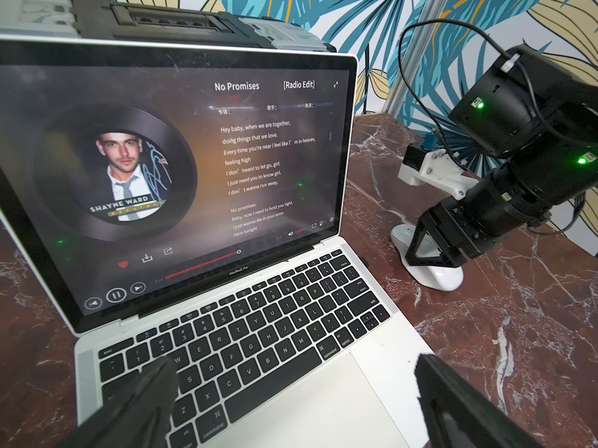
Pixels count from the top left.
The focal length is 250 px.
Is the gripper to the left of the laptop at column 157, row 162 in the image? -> Nope.
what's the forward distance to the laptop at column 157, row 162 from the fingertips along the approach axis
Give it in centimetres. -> Approximately 13.5 centimetres.
